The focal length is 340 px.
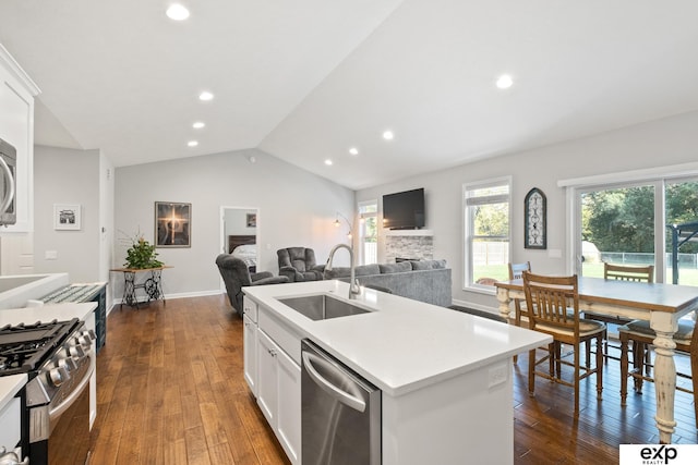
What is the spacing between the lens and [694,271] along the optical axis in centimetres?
353

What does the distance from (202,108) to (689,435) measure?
5.35 m

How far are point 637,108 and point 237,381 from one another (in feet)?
16.0

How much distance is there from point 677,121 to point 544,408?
11.0 feet

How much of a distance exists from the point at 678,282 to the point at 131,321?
7.04 metres

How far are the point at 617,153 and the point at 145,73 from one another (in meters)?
5.10

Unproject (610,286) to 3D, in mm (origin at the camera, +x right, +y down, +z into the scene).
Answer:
(2213, 462, 2857)

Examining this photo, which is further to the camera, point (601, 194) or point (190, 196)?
point (190, 196)

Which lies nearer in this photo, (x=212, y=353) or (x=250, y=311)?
(x=250, y=311)

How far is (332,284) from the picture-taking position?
9.27 feet

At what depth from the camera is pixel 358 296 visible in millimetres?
2305

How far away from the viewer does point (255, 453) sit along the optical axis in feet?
6.68

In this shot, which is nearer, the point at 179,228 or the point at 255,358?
the point at 255,358

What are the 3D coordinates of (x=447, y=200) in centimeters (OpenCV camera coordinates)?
(183, -59, 625)

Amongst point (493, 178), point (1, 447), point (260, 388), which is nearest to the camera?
point (1, 447)

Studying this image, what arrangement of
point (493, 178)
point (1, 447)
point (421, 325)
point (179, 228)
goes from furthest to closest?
point (179, 228)
point (493, 178)
point (421, 325)
point (1, 447)

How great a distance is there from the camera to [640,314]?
225cm

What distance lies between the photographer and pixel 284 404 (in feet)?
6.04

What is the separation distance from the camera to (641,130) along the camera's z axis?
3.79 m

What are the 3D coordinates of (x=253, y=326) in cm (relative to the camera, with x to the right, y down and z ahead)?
(-70, 69, 247)

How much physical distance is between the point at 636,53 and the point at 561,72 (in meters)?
0.55

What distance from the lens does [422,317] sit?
1.81 m

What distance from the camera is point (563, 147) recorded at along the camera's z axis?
4500 millimetres
